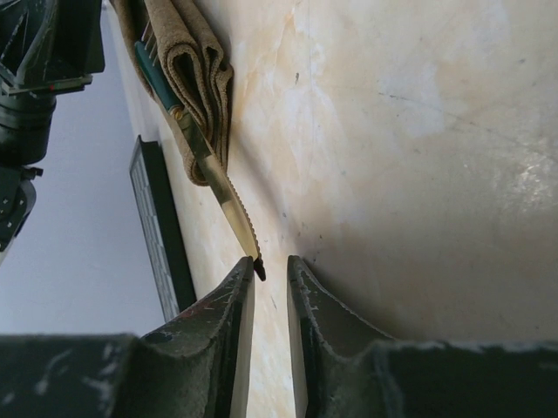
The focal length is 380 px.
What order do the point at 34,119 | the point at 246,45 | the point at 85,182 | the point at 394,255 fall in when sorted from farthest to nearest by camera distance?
the point at 85,182, the point at 34,119, the point at 246,45, the point at 394,255

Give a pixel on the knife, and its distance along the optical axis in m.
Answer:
(212,178), 0.175 m

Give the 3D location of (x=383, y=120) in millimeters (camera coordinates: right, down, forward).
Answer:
(24, -21, 88)

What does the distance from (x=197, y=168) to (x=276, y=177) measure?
0.210 feet

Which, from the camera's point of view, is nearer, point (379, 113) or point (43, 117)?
point (379, 113)

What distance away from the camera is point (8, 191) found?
1.220ft

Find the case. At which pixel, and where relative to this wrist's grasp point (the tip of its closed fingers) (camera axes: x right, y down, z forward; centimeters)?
(190,61), offset (-3.6, -8.7, 1.8)

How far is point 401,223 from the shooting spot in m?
0.090

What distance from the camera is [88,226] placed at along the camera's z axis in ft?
2.345

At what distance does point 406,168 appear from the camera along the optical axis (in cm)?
8.4

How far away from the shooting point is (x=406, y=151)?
0.083 m

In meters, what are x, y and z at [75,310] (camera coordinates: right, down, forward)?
(-0.394, 0.197, 0.726)

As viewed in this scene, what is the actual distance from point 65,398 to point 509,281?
69 millimetres

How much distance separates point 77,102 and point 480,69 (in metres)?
0.753

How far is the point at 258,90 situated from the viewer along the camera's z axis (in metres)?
0.149

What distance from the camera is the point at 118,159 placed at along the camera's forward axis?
0.719m

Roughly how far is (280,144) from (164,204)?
292 millimetres

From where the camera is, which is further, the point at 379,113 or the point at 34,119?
the point at 34,119

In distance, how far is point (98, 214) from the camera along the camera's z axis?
0.719 meters
